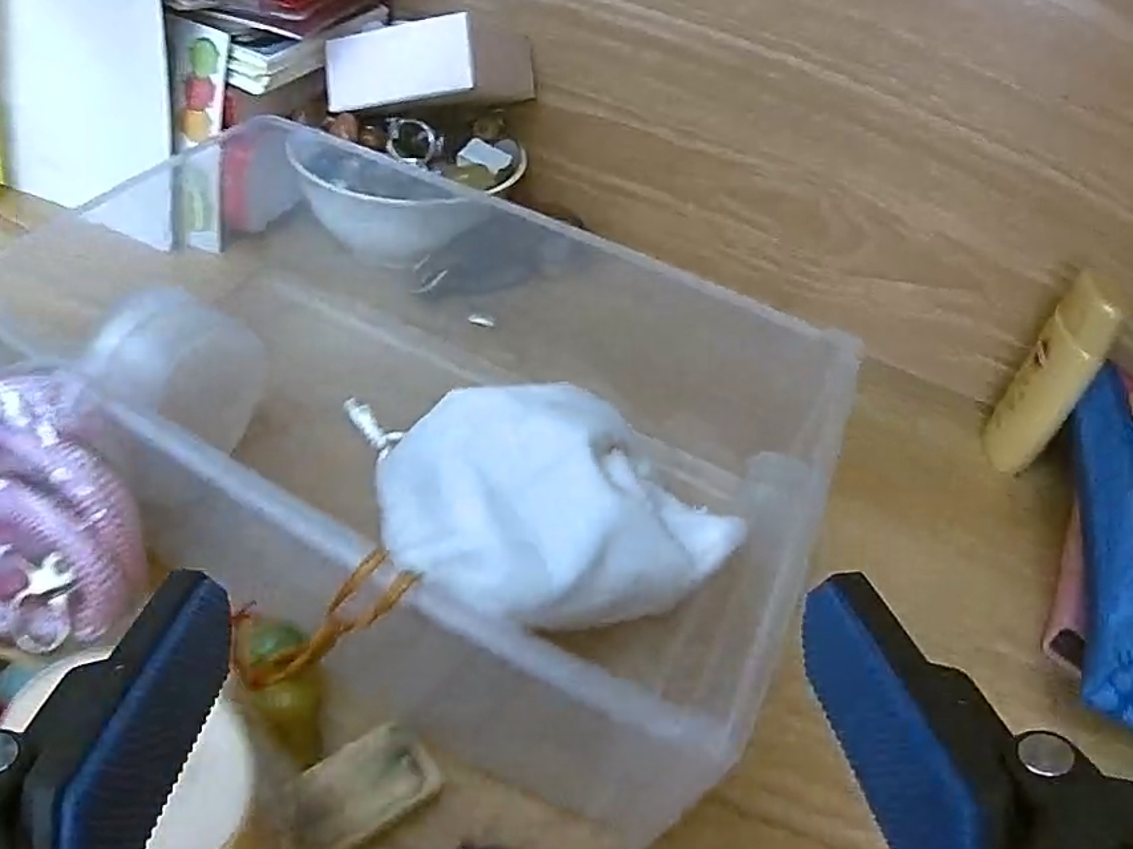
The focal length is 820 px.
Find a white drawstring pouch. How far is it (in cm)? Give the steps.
Position in the image: (529, 504)
Opposite edges: (423, 417), (650, 616)
Size in pixels = √((650 − 423)² + (616 − 417)²) = 302 px
Real size ≈ 8.4 cm
Distance from the camera = focal length × real size ÷ size in pixels = 820 × 8.4 ÷ 302 = 22.8 cm
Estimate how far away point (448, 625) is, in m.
0.168
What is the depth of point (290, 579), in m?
0.195
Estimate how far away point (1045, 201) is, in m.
0.311
